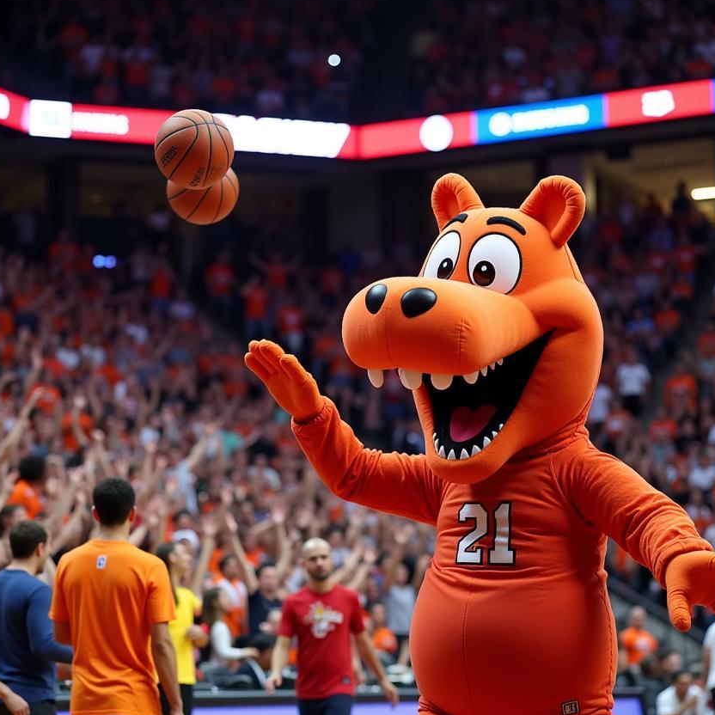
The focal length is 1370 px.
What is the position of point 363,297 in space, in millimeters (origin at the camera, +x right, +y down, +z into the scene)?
(21, -196, 4512)

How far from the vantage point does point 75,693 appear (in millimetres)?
6039

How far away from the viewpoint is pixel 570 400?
475 centimetres

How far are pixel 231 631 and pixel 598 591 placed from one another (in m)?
6.62

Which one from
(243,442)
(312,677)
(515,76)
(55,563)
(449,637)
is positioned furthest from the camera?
(515,76)

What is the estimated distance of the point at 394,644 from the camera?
509 inches

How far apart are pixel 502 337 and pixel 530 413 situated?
34 cm

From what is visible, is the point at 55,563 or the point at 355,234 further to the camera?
the point at 355,234

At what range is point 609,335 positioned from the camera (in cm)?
2068

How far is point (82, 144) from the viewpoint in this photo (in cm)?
2079

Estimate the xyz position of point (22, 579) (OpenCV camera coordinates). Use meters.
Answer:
(-1.57, 1.04, 6.44)

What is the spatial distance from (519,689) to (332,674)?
3.79 m

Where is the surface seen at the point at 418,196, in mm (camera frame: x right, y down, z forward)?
(1087, -2851, 24319)

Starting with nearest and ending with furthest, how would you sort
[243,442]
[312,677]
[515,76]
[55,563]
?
[312,677]
[55,563]
[243,442]
[515,76]

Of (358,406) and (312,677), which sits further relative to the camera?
(358,406)

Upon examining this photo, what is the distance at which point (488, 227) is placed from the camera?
488 centimetres

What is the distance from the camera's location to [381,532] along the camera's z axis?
15.3 meters

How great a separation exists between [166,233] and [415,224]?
14.2 ft

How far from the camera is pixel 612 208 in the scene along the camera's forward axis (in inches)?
945

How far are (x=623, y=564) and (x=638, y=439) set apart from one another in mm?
2171

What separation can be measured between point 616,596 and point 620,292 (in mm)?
5511

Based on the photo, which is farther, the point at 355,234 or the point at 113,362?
the point at 355,234

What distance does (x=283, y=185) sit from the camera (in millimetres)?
24922
